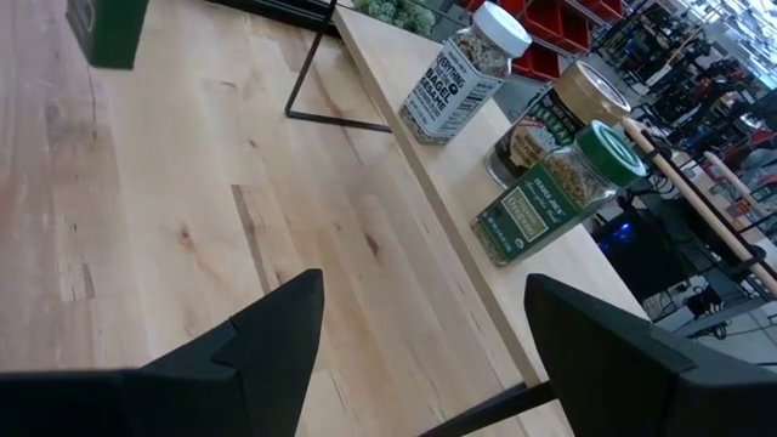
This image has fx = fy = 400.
(1) how far do I still have to push forward to be even with the round green lid @ [613, 158]
I need it in m.
Solution: 0.125 m
(2) how far do I still have to push forward to be even with the green-lidded jar @ [576, 177]
I need it in m.
Solution: 0.134 m
(3) What's the horizontal offset of the green-lidded jar @ [576, 177] from the tool tip in this view in m?
Solution: right 0.101 m
(4) Vertical misalignment, gripper frame, to the round green lid @ [613, 158]: how much and which way in m?
Solution: up 0.011 m
